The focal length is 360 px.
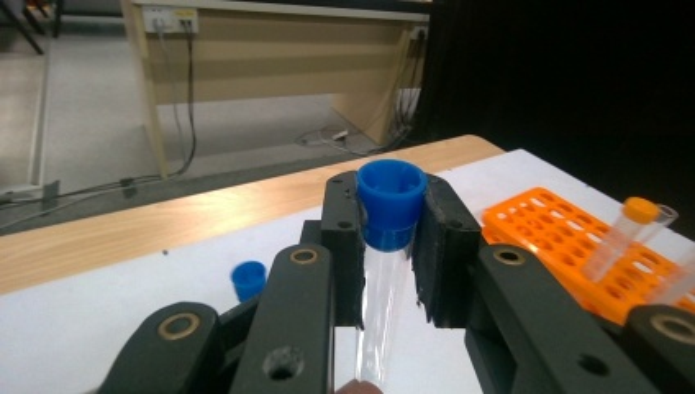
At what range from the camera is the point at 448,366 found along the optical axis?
280 mm

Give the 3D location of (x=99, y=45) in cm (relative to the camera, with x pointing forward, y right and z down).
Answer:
(290.1, -204.1, -124.9)

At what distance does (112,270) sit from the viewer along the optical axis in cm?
30.6

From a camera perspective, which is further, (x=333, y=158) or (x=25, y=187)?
(x=333, y=158)

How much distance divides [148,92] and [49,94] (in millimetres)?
1236

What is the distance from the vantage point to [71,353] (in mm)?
244

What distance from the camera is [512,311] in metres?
0.057

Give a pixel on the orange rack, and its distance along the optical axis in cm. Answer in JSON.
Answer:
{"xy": [564, 238], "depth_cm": 35.8}

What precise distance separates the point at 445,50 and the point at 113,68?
2394mm

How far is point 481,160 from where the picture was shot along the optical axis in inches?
24.62

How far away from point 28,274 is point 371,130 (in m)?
1.892

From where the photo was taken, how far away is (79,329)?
10.20 inches

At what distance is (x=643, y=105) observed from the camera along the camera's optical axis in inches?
37.95

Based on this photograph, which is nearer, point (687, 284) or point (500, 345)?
point (500, 345)

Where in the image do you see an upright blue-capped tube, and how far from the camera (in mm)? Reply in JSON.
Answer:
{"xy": [387, 238], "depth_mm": 100}

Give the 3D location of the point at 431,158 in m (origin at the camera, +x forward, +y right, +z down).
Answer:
(0.604, 0.143, -0.066)

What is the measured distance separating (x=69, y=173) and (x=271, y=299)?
1.849 metres

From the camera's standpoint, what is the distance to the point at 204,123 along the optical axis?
1986mm

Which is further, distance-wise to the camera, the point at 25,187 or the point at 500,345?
the point at 25,187
